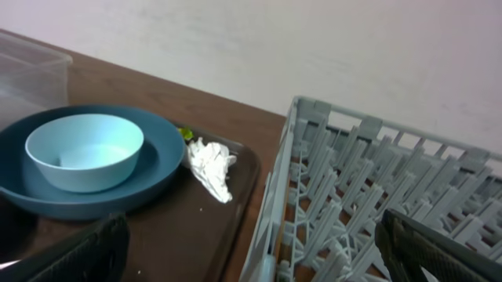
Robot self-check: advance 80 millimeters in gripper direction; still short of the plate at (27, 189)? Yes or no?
yes
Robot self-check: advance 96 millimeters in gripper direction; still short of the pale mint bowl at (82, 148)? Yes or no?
yes
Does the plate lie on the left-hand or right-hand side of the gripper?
left
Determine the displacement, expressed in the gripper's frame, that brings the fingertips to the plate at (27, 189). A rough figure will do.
239 millimeters left, then 90 millimeters down, then 150 millimeters forward
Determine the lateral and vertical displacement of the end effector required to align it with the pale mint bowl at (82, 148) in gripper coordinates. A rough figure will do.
226 millimeters left, then 82 millimeters down
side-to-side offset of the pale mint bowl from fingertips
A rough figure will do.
226 millimeters left
